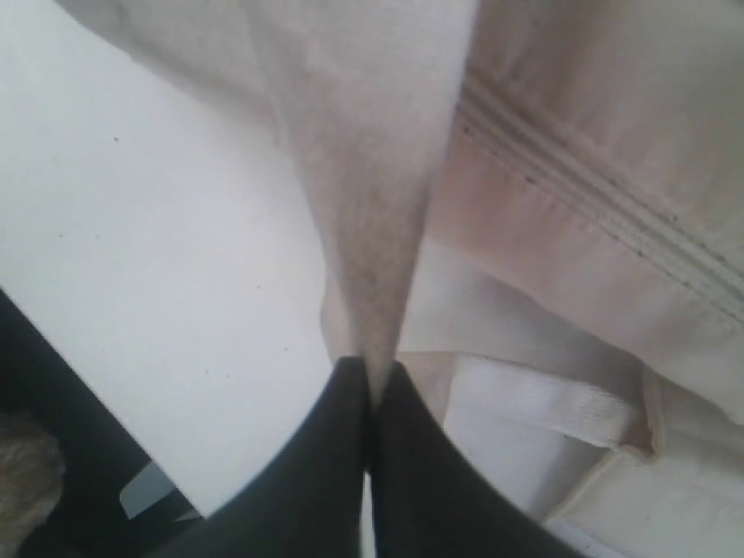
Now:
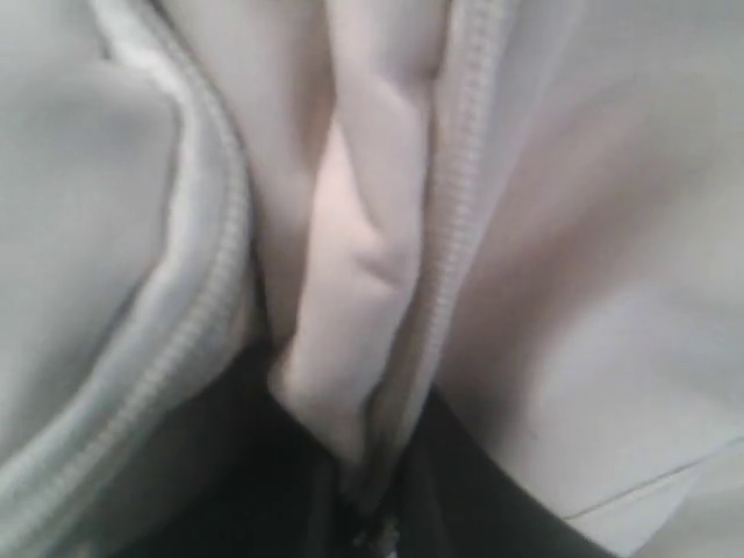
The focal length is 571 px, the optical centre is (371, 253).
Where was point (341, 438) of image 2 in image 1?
moved
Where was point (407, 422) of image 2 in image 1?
moved
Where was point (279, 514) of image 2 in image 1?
on the gripper
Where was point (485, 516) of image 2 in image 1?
on the gripper
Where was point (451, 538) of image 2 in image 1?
on the gripper
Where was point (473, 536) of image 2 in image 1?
on the gripper
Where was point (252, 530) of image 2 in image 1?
on the gripper
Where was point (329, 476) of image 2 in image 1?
on the gripper
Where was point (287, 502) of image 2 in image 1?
on the gripper
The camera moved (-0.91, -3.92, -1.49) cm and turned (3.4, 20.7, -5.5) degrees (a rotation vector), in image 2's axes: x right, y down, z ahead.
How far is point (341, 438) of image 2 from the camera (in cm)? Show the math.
In image 1: it moved, so can't triangulate
Estimated depth ~ 8.6 cm
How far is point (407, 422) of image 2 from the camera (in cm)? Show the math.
In image 1: it moved, so can't triangulate
Estimated depth ~ 8.9 cm
